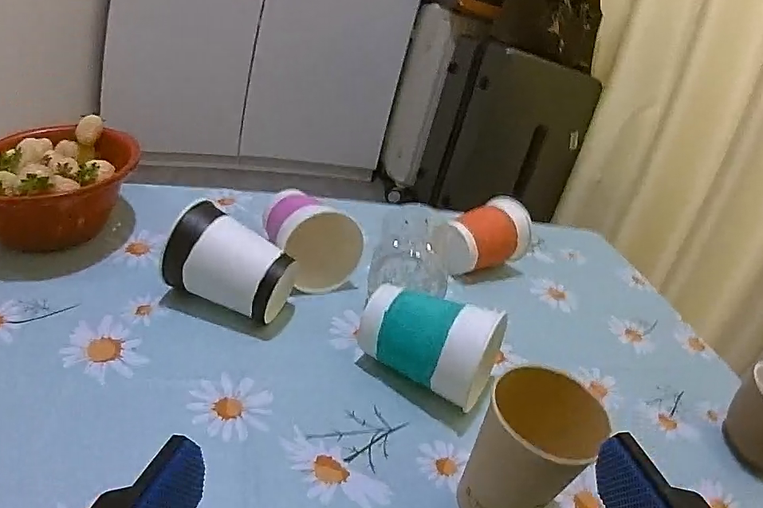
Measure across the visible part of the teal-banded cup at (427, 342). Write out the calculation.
True span ≈ 5.9 cm
Endpoints: (414, 381), (442, 299)
Apparent span = √((442 − 414)² + (381 − 299)²) = 87 px
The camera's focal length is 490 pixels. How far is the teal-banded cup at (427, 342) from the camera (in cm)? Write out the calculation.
Depth = focal length × true span / apparent span = 490 × 5.9 / 87 = 33.2 cm
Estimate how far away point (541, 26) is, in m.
1.144
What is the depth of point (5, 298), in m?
0.302
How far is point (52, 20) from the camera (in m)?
0.813
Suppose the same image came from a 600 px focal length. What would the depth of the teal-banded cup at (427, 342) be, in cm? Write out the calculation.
Depth = focal length × true span / apparent span = 600 × 5.9 / 87 = 40.7 cm
